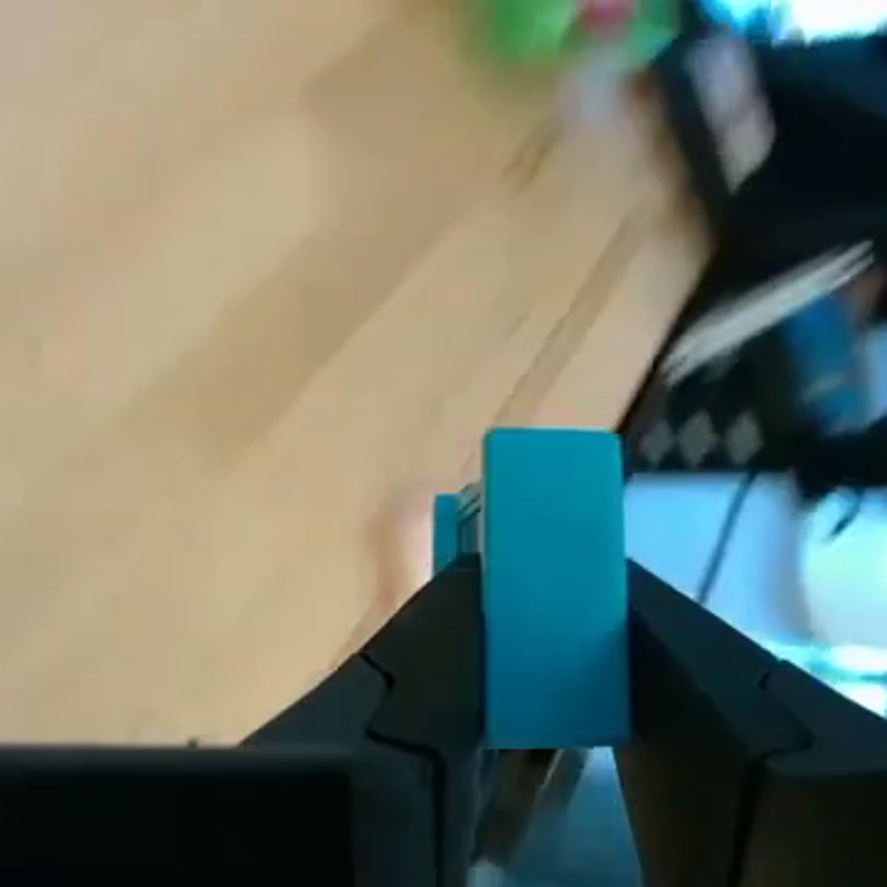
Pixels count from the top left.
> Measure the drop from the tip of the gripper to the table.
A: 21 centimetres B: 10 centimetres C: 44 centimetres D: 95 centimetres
A
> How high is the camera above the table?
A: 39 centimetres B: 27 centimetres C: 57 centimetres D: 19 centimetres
B
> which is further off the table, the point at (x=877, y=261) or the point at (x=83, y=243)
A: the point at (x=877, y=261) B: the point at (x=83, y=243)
A
